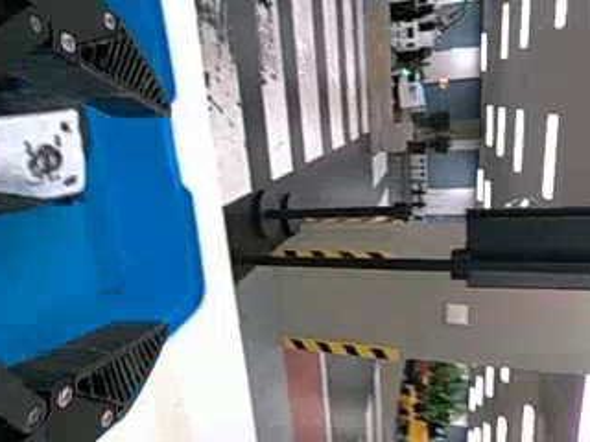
Input: How far is it from pixel (572, 271) over to pixel (401, 312), in meters? Just the number.
Output: 1.20
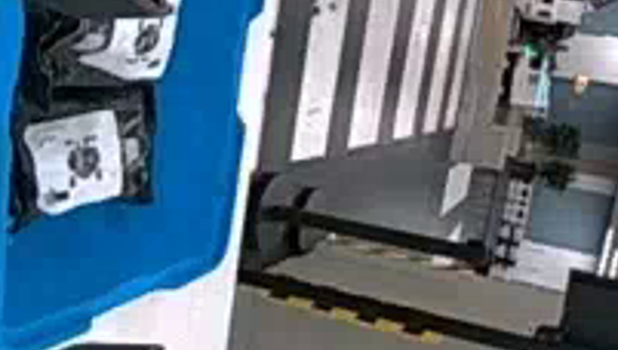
Input: How far is it from pixel (401, 164) over to pixel (32, 299), in meters? Just the number.
Output: 4.48
